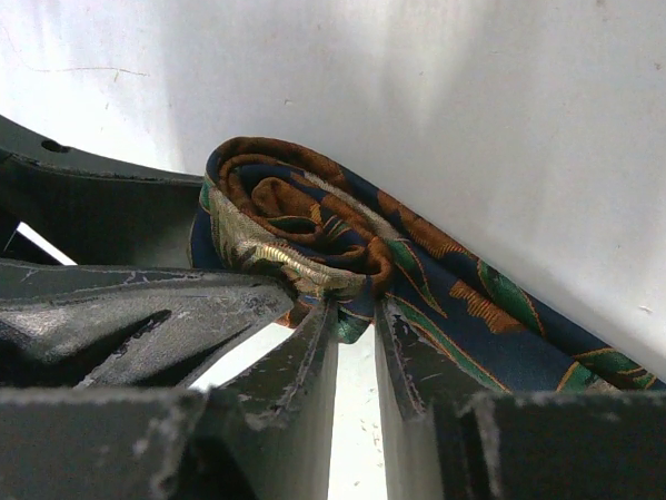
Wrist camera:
Operator: Quick check: how far is point (360, 281) from point (600, 375), in centimetres?
Robot: 6.7 cm
Operator: What's the z-distance of point (600, 375) from the camera, in centimetres?
Robot: 11.9 cm
Operator: Between point (132, 193) and point (360, 281), which is further from where the shot was taken?
Robot: point (132, 193)
